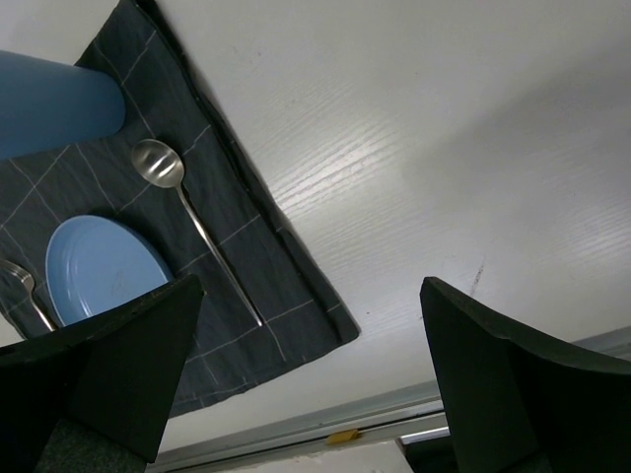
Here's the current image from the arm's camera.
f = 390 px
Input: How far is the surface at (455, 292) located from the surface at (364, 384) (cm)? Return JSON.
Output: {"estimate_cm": 28.4}
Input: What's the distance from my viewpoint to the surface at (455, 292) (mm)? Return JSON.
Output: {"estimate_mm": 121}
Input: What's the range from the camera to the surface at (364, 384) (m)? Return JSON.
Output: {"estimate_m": 0.374}
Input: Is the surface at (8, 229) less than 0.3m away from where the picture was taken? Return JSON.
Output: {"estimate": false}
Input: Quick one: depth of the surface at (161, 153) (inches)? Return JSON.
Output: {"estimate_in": 14.1}
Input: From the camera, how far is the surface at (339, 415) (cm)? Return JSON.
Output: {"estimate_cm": 39.7}
